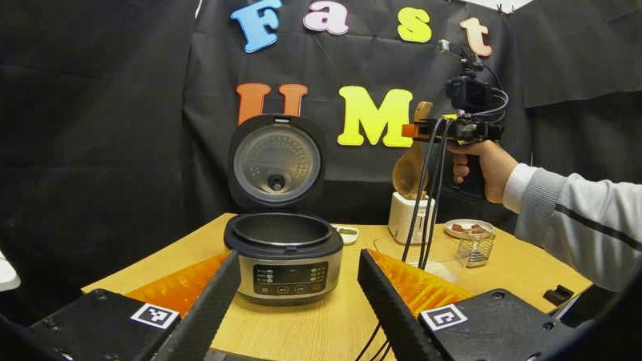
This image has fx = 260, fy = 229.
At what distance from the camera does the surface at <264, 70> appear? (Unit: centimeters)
It's about 102.4 centimeters away.
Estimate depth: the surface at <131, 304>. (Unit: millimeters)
I'd say 70 millimeters.
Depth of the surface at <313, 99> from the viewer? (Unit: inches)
Around 41.4 inches.
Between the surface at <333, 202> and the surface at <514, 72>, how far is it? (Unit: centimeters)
I get 127.2 centimeters.
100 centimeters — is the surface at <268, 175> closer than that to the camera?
yes
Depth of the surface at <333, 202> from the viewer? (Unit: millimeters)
Estimated at 1098 millimeters.
